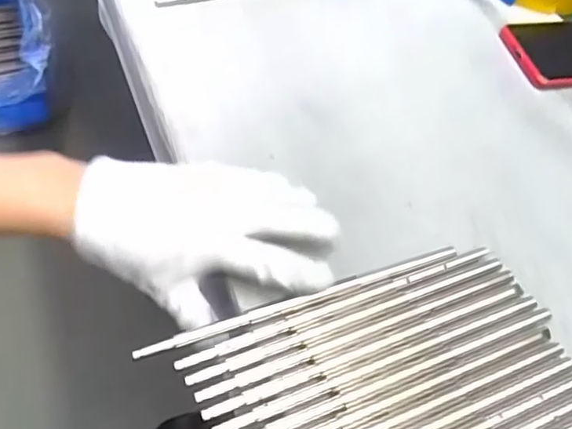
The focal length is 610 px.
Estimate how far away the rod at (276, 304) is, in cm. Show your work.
Opposite edges: (131, 352), (456, 249)
True size ≈ 20.7 cm
Size in pixels = √((456 − 131)² + (352 − 249)²) = 341 px
Depth = focal length × true size ÷ size in pixels = 610 × 20.7 ÷ 341 = 37.0 cm
